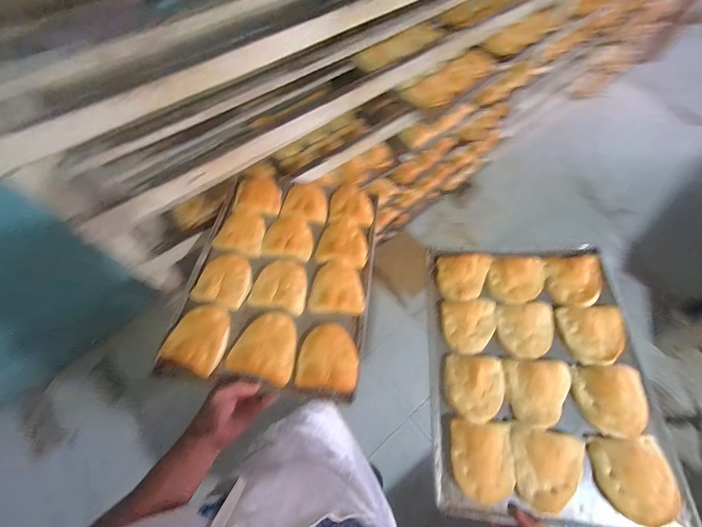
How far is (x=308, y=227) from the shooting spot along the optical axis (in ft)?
2.067

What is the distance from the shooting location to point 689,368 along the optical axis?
1439mm

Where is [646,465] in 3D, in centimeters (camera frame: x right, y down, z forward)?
(40.6, 27.8, 42.0)

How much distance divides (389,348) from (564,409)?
0.977 meters

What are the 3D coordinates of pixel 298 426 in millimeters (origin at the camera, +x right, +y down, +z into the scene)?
(-116, 359, 676)

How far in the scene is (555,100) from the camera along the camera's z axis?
1.712 metres

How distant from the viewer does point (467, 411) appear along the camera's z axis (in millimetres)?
484

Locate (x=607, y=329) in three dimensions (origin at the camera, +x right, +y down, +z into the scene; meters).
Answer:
(0.441, 0.113, 0.525)

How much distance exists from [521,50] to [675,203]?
48.87 inches

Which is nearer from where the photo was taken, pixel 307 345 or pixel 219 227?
pixel 307 345

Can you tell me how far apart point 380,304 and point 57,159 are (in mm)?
1249

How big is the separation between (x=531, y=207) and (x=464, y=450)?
5.426 ft

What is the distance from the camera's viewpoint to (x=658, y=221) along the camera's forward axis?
162.2 centimetres

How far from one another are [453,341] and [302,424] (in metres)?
0.392

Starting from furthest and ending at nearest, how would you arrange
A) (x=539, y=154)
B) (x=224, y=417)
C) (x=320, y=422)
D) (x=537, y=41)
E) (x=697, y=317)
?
(x=539, y=154)
(x=697, y=317)
(x=537, y=41)
(x=320, y=422)
(x=224, y=417)

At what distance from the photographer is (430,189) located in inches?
51.91

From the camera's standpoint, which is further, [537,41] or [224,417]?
[537,41]

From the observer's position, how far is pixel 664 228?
1.581 meters

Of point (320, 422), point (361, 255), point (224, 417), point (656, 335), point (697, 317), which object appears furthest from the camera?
point (656, 335)

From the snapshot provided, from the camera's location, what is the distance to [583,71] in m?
1.605

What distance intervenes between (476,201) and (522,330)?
1.488m

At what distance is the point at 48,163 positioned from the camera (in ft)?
1.467

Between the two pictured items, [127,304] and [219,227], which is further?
[127,304]
